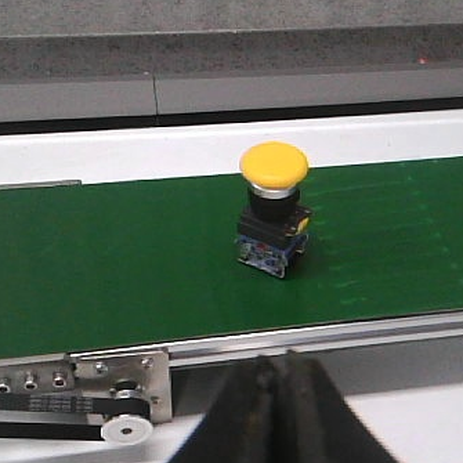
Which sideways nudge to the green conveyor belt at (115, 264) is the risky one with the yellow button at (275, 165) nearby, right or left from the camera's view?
Right.

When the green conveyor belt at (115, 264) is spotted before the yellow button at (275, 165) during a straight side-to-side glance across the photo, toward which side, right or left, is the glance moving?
Right.

